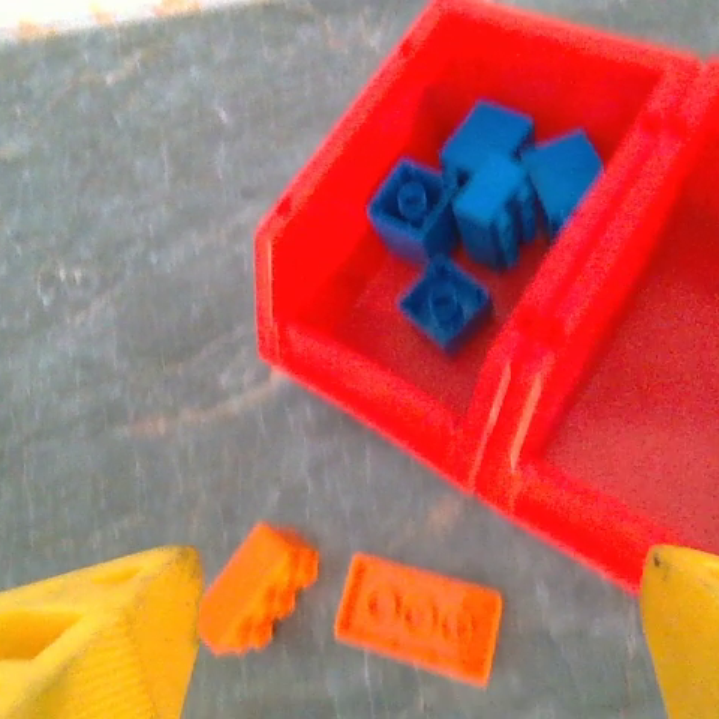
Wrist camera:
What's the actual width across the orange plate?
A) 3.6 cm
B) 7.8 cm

A) 3.6 cm

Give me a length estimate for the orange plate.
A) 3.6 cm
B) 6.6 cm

B) 6.6 cm

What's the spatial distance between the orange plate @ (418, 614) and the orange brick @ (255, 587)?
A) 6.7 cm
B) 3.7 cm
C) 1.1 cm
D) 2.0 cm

A) 6.7 cm

